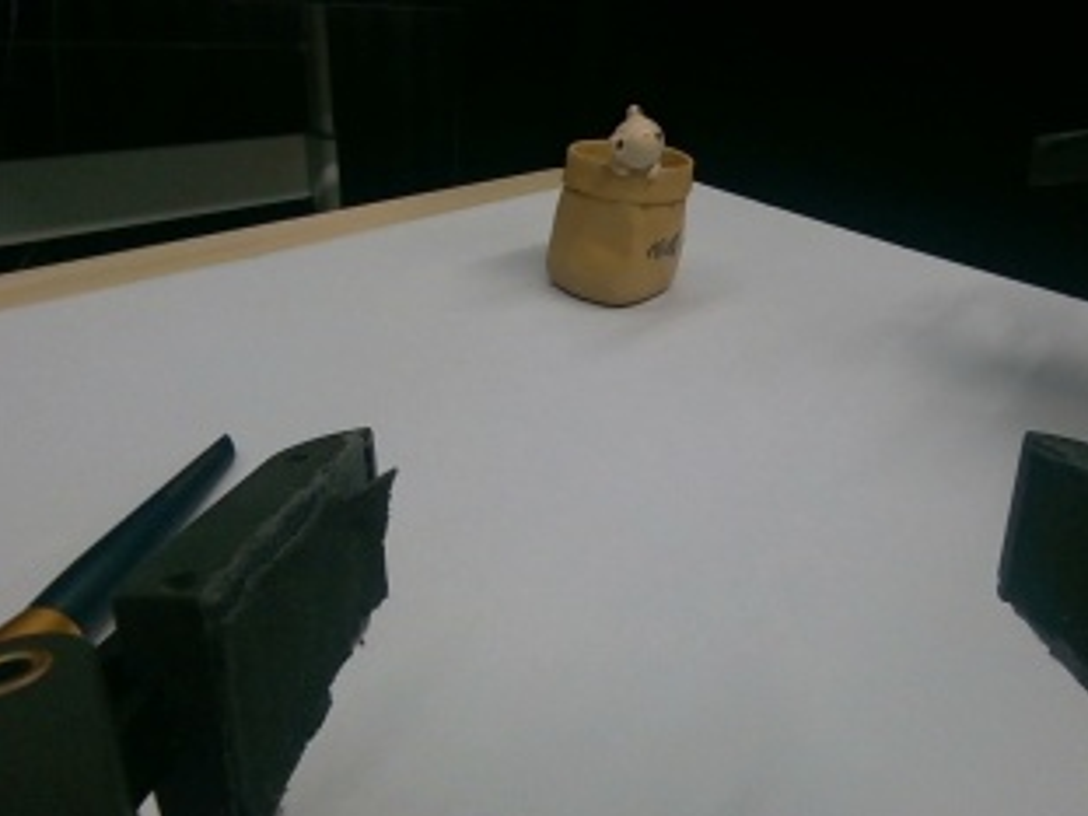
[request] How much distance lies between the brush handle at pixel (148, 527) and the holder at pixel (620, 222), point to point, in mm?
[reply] 270 mm
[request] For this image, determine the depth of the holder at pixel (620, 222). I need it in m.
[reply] 0.409 m
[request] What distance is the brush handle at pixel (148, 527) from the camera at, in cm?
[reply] 22.7 cm
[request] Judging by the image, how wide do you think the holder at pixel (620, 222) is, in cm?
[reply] 7.1 cm
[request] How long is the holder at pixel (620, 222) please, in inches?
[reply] 4.0 in
